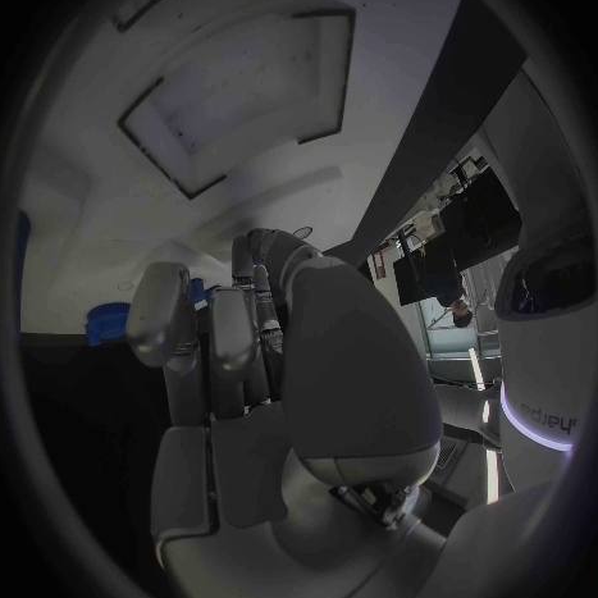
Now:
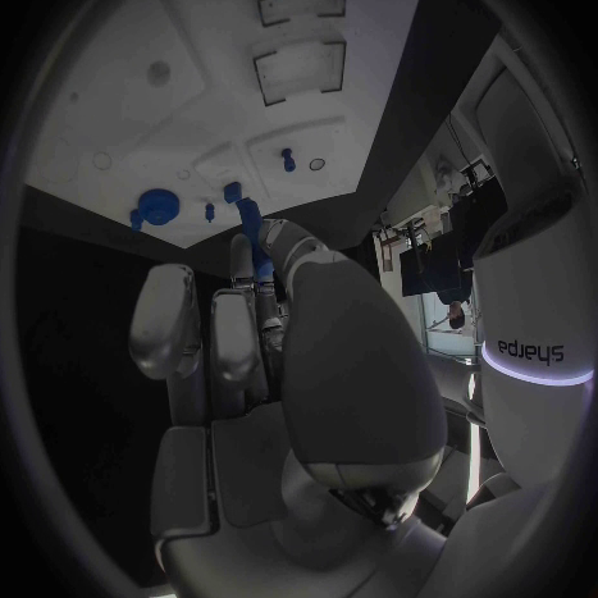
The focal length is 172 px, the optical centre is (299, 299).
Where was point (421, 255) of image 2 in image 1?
[416, 262]
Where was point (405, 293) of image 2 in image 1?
[402, 303]
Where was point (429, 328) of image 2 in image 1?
[429, 328]
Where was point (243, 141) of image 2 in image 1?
[188, 237]
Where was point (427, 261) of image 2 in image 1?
[422, 268]
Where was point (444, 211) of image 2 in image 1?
[435, 213]
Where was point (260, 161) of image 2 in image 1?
[221, 252]
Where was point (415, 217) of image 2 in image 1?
[406, 224]
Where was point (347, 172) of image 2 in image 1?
[342, 226]
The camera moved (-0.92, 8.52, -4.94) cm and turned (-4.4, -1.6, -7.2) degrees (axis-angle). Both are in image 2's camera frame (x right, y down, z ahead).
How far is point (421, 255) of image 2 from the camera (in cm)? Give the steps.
Match in image 1: (416, 262)
Lens distortion: too large to triangulate
Estimated depth ≈ 122.2 cm
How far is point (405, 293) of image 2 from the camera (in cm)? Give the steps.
Match in image 1: (402, 303)
Lens distortion: too large to triangulate
Estimated depth ≈ 140.6 cm
